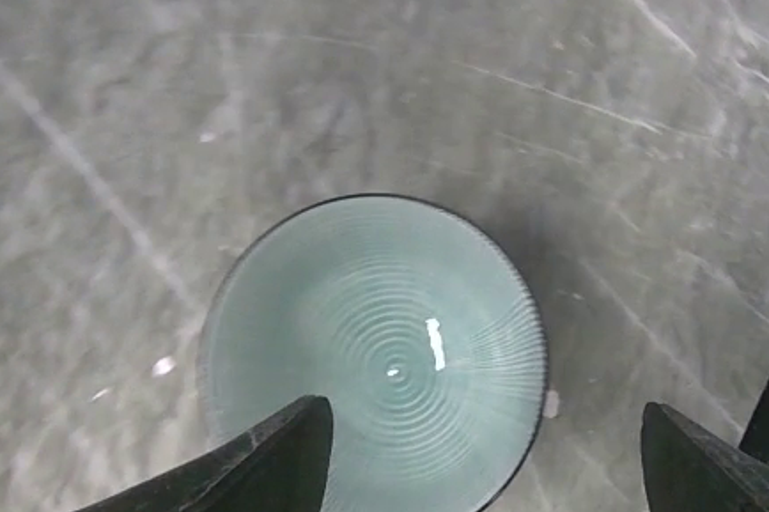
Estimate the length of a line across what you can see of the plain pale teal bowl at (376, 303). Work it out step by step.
True size ≈ 11.2 cm
Edge pixels: (256, 245), (504, 485)
Apparent size = √((504 - 256)² + (485 - 245)²) = 345 px
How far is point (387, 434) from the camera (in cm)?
27.2
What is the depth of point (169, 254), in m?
0.290
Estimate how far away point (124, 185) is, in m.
0.294
